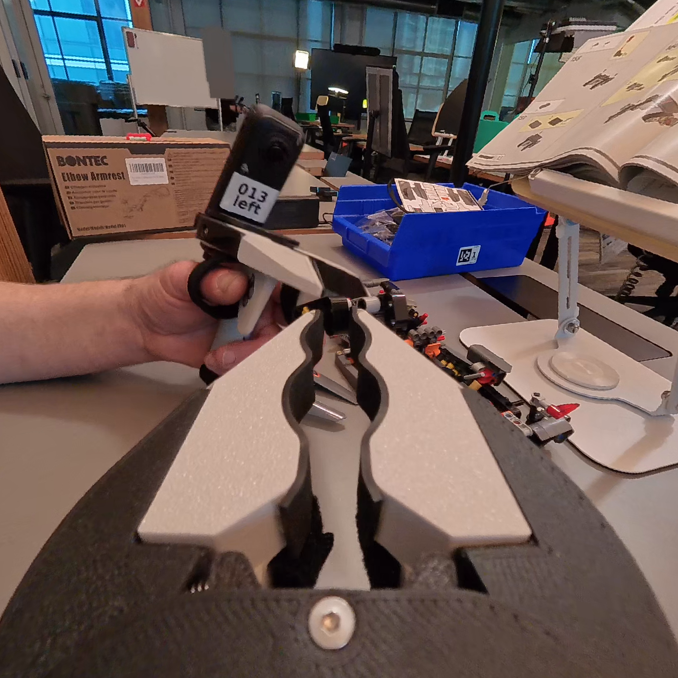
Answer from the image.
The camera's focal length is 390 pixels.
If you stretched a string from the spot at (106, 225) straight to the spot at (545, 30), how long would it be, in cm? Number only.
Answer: 226.5
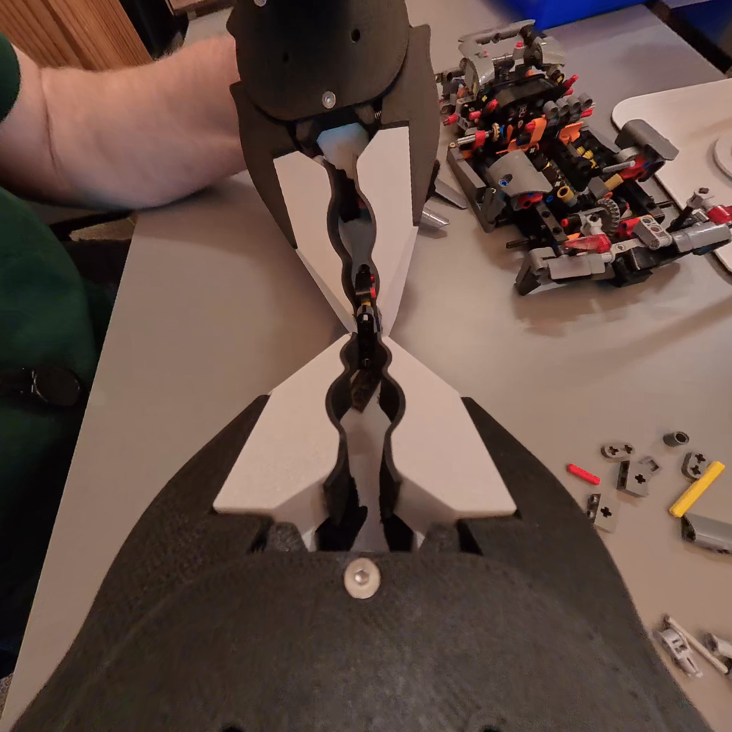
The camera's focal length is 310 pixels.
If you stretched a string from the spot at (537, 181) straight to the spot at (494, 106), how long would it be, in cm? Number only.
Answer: 9.6
